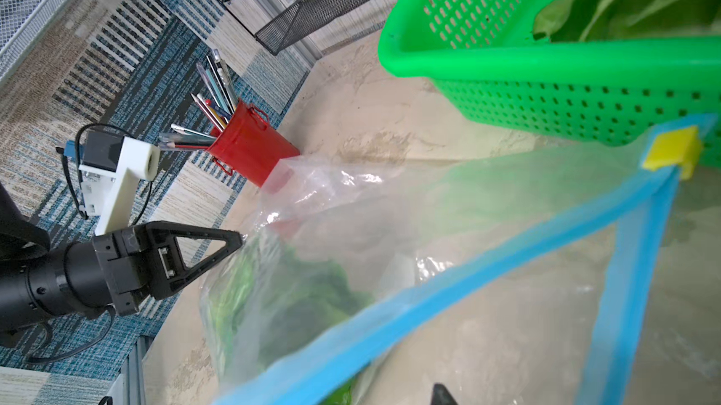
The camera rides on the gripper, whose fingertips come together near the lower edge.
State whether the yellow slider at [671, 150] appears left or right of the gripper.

Right, judging by the image.

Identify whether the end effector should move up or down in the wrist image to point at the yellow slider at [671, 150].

Move up in the image.

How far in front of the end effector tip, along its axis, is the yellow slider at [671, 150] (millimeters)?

The yellow slider at [671, 150] is 49 millimeters ahead.

